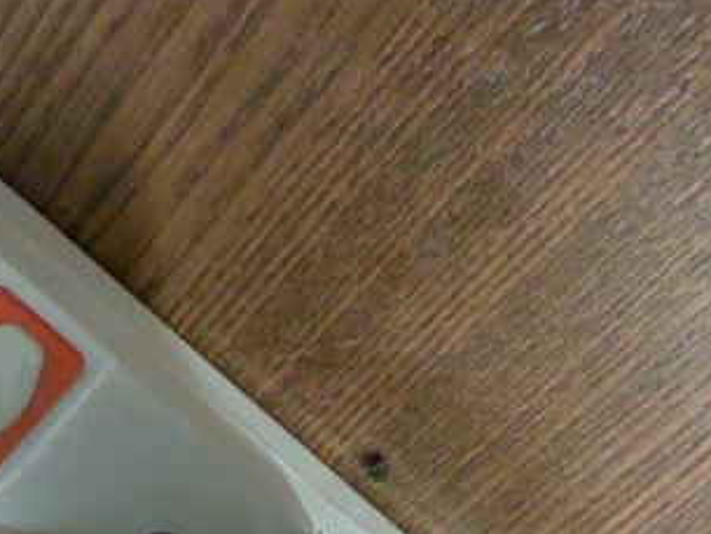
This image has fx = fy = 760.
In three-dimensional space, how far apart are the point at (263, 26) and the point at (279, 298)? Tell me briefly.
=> I'd say 3.8 centimeters.
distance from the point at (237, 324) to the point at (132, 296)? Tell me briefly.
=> Estimated: 1.7 centimeters.
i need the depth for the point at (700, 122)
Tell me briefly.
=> I'd say 10.2 centimeters.
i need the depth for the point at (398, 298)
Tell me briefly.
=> Close to 11.1 centimeters.
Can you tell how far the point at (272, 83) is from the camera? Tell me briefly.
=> That's 10.5 centimeters.
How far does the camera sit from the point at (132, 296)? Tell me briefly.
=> Close to 11.4 centimeters.
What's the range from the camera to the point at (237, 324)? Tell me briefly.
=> Around 11.4 centimeters.
